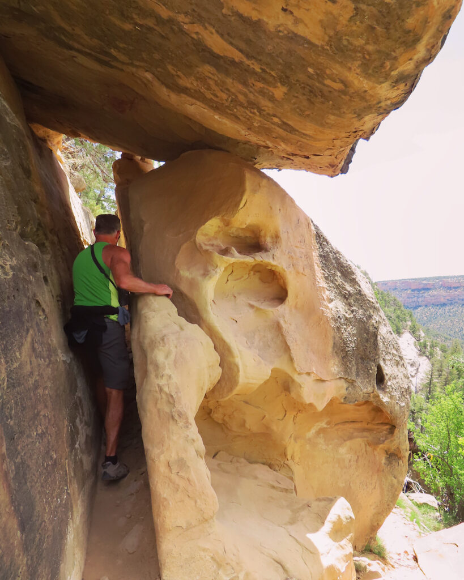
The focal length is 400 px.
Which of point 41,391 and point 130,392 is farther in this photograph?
point 130,392

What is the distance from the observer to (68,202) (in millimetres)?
4254

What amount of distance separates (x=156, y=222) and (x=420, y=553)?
5980mm

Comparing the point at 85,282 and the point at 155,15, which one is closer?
the point at 155,15

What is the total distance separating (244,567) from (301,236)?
287 centimetres

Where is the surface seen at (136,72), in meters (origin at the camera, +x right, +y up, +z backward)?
(-0.67, 1.52, -2.77)

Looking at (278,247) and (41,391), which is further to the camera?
(278,247)

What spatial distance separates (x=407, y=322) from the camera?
4234 cm

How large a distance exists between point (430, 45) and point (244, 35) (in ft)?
3.22

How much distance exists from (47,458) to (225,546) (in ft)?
3.74

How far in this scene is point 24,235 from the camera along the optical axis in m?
2.48

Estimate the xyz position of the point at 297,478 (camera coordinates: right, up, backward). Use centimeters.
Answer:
(71, -205, -429)

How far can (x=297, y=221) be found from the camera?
4.07 m

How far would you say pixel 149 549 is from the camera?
242cm

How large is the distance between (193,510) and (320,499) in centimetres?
169

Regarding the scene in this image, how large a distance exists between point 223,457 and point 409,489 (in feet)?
41.9

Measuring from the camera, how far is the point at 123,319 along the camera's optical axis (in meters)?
3.10

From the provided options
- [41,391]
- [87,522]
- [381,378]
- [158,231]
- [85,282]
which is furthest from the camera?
[381,378]

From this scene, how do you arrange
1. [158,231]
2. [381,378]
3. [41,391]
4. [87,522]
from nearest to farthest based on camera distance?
[41,391] → [87,522] → [158,231] → [381,378]

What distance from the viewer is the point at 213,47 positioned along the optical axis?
2281mm

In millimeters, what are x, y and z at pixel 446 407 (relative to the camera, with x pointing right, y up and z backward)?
(7329, -4023, -13539)

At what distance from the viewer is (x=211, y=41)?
224 centimetres

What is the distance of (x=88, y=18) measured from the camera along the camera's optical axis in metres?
2.36
